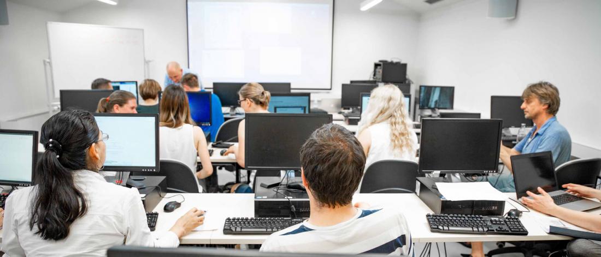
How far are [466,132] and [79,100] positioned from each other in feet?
11.0

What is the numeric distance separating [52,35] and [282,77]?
3869mm

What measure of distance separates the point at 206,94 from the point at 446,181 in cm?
264

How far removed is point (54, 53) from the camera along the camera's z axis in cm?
536

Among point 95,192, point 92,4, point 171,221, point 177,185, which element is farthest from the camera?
point 92,4

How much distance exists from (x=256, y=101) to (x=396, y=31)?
534 centimetres

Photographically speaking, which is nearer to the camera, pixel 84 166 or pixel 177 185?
pixel 84 166

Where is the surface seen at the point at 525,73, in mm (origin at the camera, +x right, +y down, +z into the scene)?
(2655, -650, 4219)

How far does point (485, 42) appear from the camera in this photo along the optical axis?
5016mm

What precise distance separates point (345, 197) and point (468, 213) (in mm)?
1100

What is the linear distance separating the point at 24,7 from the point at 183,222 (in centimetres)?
563

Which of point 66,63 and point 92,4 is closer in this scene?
point 66,63

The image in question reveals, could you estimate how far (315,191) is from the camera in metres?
1.05

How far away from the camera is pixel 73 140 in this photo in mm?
1212

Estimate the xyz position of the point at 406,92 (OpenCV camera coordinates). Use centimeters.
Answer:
(173, -59, 586)

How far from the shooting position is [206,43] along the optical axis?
698cm

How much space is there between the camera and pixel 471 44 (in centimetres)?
537

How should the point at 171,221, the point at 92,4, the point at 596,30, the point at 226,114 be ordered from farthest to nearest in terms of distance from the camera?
the point at 92,4 → the point at 226,114 → the point at 596,30 → the point at 171,221

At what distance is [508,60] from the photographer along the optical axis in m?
4.52

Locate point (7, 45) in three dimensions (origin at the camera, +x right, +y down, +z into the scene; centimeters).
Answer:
(-408, -116, 498)

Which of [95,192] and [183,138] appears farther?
[183,138]

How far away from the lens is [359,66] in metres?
7.43

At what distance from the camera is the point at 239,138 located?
2506 mm
